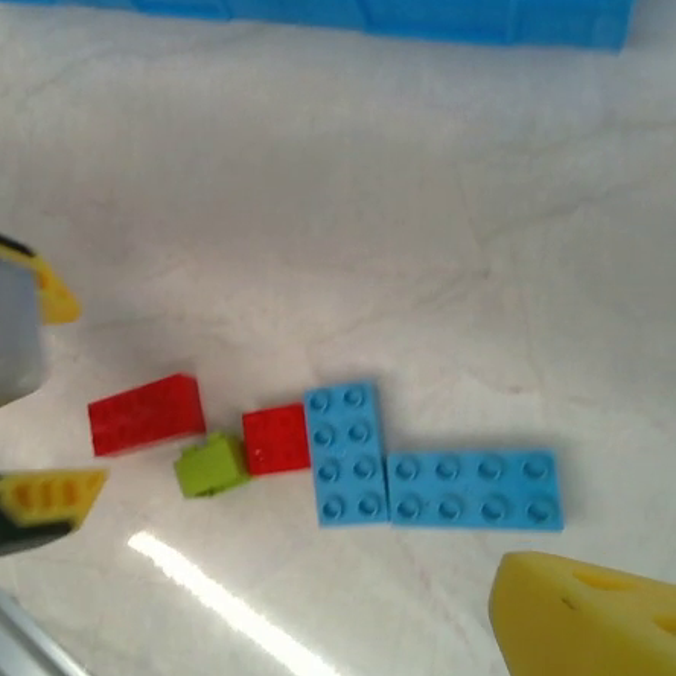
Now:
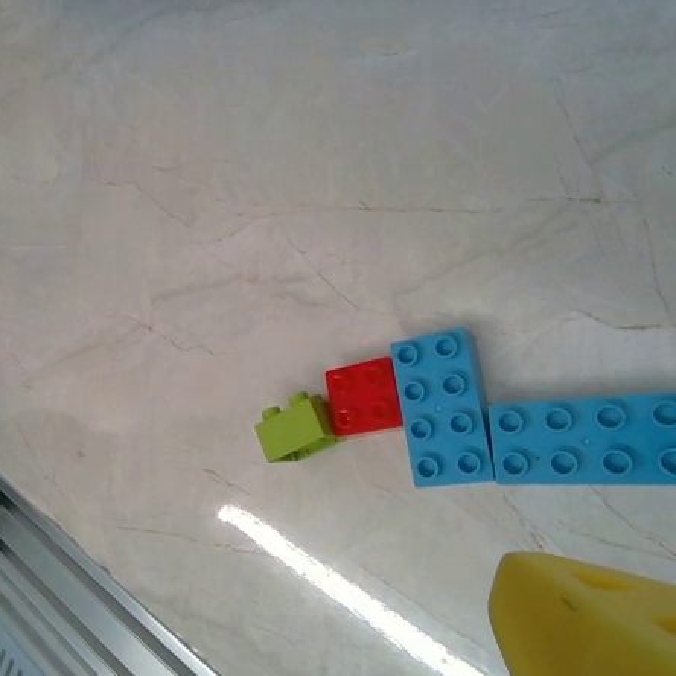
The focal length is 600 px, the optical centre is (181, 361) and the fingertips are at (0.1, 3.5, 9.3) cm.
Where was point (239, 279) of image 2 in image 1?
[166, 318]
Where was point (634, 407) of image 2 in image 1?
[508, 461]
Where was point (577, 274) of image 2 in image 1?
[467, 339]
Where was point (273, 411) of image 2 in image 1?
[191, 449]
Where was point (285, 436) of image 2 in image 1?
[202, 474]
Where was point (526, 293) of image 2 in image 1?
[423, 352]
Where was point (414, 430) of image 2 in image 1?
[321, 472]
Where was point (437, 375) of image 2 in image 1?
[344, 423]
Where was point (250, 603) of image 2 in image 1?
[159, 636]
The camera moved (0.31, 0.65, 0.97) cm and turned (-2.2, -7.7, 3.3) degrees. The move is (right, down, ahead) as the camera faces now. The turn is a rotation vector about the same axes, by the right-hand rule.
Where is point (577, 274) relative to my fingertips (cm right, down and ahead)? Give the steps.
Match in image 1: (467, 339)
Lens distortion: small
Without the rotation = (467, 339) rotated by (2.2, 7.7, -3.3) degrees = (572, 293)
Parallax in y = 293 - 274 = 19 px
Pixels from centre = 293 - 361 = -68 px
Depth = (focal length × move down - pixels from centre × move ahead) / parallax = (600 × 0.65 - (-68) × 0.97) / 19 = (390 - (-65.96)) / 19 = 455.96 / 19 = 24.0 cm
Right of the camera ≈ 16.0 cm
Down from the camera ≈ -3.5 cm
Offset = (right, down, depth) - fingertips = (16.0, -3.5, 24.0) - (0.1, 3.5, 9.3) = (15.9, -7.0, 14.7) cm
Would the fingertips close on that exact spot? no
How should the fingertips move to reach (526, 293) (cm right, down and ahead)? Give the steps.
Match in image 1: (423, 352)
Lens distortion: small
Without the rotation = (423, 352) rotated by (2.2, 7.7, -3.3) degrees = (522, 310)
Parallax in y = 310 - 293 = 17 px
Pixels from centre = 310 - 361 = -51 px
Depth = (focal length × move down - pixels from centre × move ahead) / parallax = (600 × 0.65 - (-51) × 0.97) / 17 = (390 - (-49.47)) / 17 = 439.47 / 17 = 25.9 cm
Right of the camera = (x - centre x) × depth / focal length = (526 - 181) × 25.9 / 600 = 14.9 cm
Down from the camera = (y - centre y) × depth / focal length = (293 - 361) × 25.9 / 600 = -2.9 cm
Offset = (right, down, depth) - fingertips = (14.9, -2.9, 25.9) - (0.1, 3.5, 9.3) = (14.8, -6.4, 16.6) cm
Would the fingertips close on that exact spot? no
